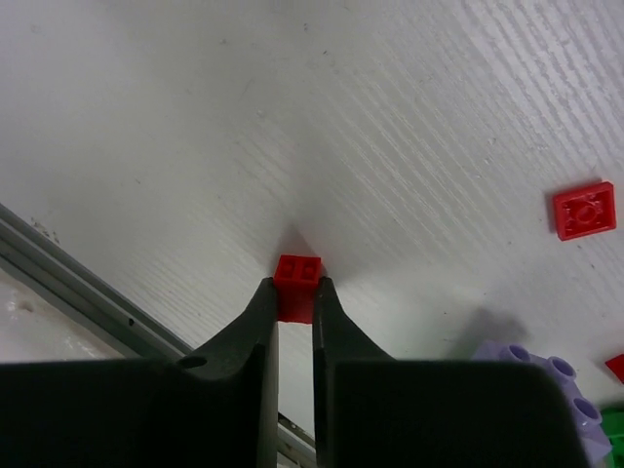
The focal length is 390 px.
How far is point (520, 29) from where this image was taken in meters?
0.102

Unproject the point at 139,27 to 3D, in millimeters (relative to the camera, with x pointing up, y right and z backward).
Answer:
(62, -52, -113)

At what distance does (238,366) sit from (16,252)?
0.151m

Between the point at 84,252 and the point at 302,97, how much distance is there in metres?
0.113

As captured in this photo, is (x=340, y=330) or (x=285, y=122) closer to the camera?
(x=340, y=330)

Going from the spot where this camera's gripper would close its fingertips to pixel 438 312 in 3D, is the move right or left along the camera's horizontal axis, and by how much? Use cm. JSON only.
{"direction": "right", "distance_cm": 5.5}

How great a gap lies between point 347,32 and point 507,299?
0.363 feet

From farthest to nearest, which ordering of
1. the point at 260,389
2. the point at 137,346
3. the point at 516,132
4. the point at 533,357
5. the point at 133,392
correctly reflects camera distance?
the point at 137,346 > the point at 533,357 > the point at 516,132 > the point at 260,389 > the point at 133,392

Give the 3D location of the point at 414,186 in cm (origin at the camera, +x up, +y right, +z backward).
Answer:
(1.7, 3.3, -12.8)

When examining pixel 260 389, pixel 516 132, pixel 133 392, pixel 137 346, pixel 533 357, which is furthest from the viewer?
pixel 137 346

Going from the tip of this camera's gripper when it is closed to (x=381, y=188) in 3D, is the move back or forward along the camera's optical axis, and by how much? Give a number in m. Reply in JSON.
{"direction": "back", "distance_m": 0.020}

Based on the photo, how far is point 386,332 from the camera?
16.2 cm

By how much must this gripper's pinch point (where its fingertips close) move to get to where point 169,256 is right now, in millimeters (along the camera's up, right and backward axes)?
(11, -53, -6)

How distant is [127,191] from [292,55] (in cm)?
7.9

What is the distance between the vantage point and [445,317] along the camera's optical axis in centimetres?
15.4

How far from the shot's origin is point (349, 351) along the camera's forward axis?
7.9 cm

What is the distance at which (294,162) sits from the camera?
0.422ft

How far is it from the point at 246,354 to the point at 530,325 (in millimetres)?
124

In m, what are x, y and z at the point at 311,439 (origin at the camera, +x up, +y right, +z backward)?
(-0.110, -0.001, -0.207)

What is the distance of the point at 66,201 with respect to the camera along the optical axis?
0.148 m

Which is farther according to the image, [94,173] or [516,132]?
[94,173]

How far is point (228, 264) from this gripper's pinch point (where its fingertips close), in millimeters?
30

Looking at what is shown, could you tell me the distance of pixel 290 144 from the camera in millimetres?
126

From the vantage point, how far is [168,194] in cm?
14.1

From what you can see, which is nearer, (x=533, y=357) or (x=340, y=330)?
(x=340, y=330)

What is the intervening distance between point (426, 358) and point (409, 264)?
0.162 ft

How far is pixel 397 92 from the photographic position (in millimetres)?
114
